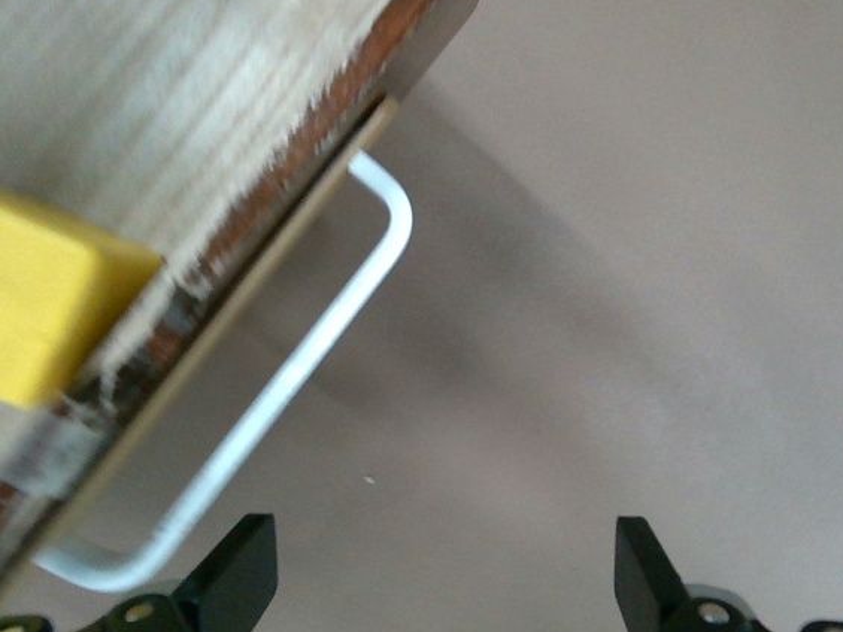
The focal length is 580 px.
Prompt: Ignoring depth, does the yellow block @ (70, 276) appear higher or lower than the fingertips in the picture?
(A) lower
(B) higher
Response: B

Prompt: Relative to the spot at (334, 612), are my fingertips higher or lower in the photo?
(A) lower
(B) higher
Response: B

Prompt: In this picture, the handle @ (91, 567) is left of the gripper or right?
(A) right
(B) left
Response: B

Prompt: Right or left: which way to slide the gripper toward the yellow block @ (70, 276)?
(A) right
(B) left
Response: B

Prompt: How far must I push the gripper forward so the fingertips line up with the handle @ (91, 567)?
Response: 17 millimeters.

